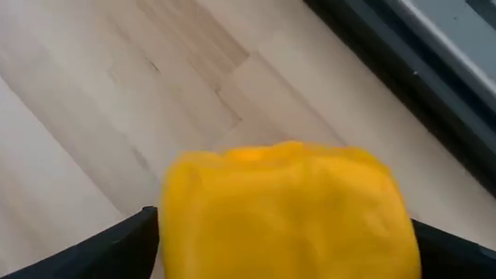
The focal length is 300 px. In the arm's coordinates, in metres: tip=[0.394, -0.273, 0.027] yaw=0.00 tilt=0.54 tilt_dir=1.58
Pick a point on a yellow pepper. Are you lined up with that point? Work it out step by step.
Yellow pepper: pixel (284, 229)
Going straight down, the gripper lands at: (270, 218)
Gap right in the image ≈ 0.000 m
Gap up in the image ≈ -0.003 m
Image right, in the arm's axes = (cos(yaw), sin(yaw)) = (cos(0.00), sin(0.00)) = (1.000, 0.000)
Image up, in the arm's axes = (-sin(yaw), cos(yaw)) = (0.000, 1.000)
Move = gap right · image right + gap up · image up = 0.000 · (1.000, 0.000) + (-0.003) · (0.000, 1.000) = (0.000, -0.003) m
Goal = tip + move = (0.394, -0.273) + (0.000, -0.003) = (0.394, -0.276) m
Distance to move = √(0.000² + (-0.003)²) = 0.003 m
Lined up (within 0.02 m)? 0.003 < 0.02, so yes
